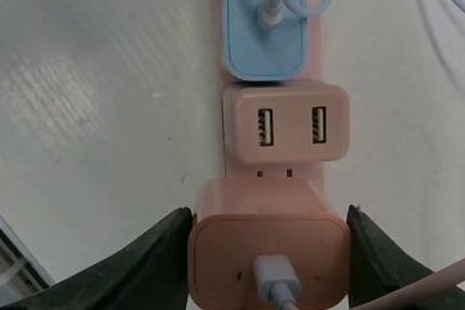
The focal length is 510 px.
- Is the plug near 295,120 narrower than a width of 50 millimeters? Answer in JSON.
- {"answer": true}
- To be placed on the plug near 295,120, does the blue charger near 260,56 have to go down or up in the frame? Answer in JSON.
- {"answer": "down"}
